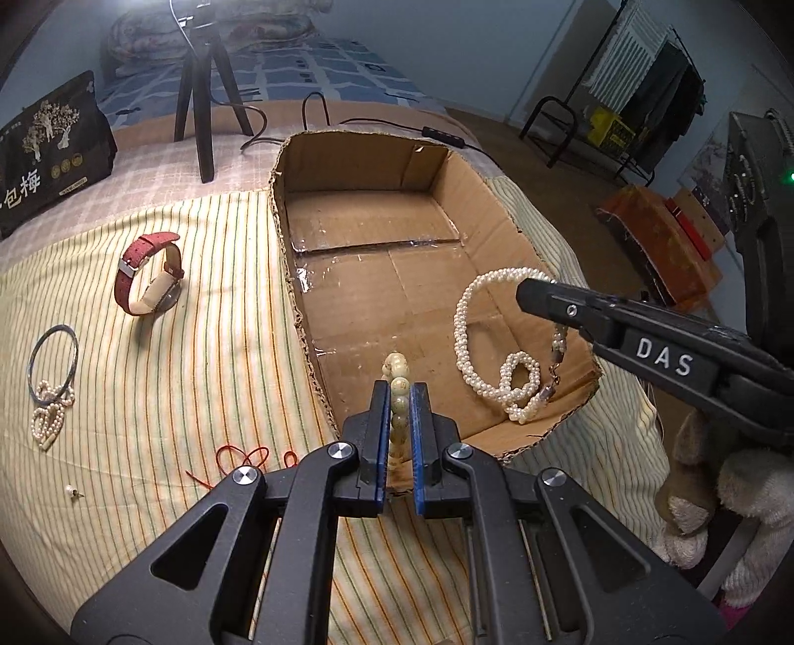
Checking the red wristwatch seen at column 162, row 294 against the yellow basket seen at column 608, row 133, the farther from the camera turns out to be the yellow basket.
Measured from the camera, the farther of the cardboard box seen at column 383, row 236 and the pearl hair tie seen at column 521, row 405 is the cardboard box.
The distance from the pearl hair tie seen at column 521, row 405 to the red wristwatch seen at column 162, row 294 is 0.270m.
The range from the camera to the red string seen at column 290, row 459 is 0.153m.
